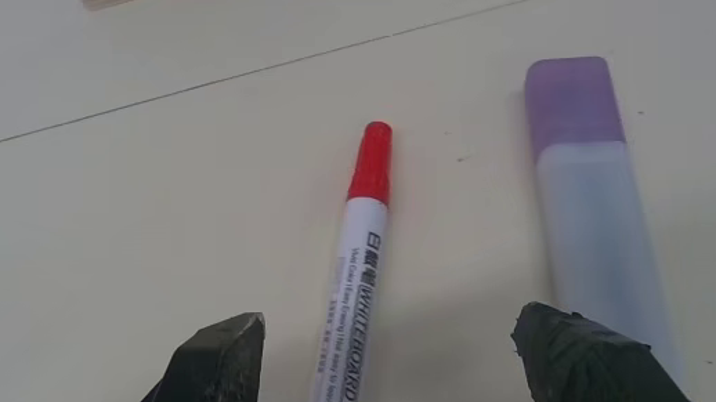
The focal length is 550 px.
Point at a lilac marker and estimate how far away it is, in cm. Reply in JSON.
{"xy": [604, 268], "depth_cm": 15.5}
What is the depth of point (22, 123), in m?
0.24
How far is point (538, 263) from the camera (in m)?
0.17
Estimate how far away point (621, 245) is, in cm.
15.7
